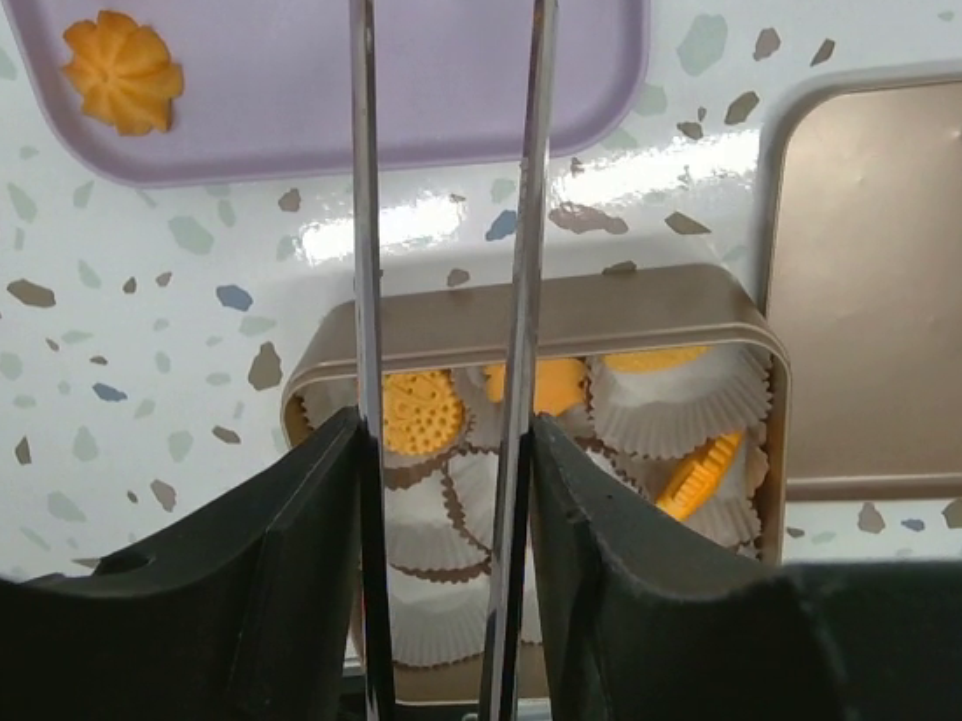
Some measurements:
From the wrist camera's view, which side of the orange cookie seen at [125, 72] faces toward the gripper: right or left?
Right
Were the orange cookie dragged directly away from the gripper, would it drift left or right in this view?
Left
